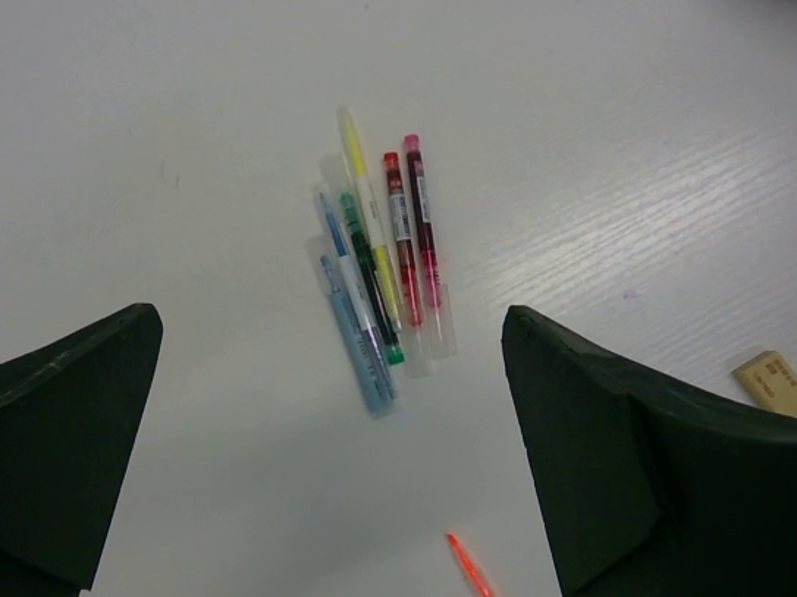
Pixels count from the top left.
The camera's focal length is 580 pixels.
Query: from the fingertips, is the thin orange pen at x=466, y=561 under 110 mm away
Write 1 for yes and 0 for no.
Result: 0
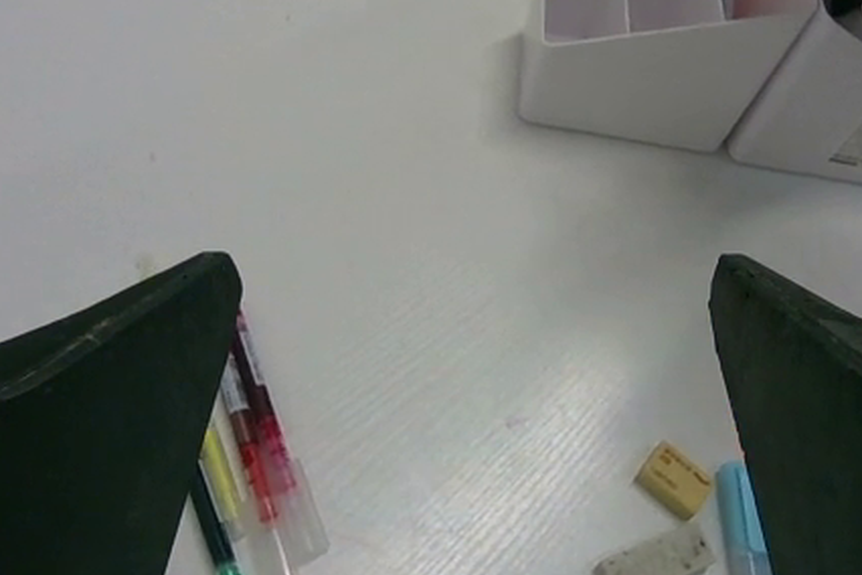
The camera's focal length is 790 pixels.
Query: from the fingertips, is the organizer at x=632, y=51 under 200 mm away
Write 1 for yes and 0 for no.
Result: 0
